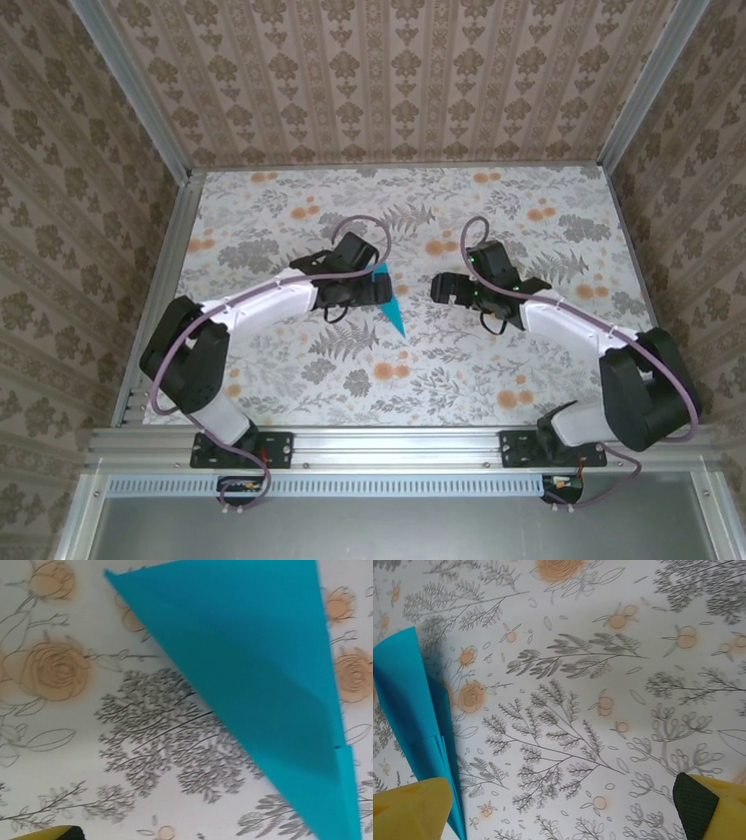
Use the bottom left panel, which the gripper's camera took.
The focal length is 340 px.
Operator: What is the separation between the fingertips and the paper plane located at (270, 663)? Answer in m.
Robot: 0.099 metres
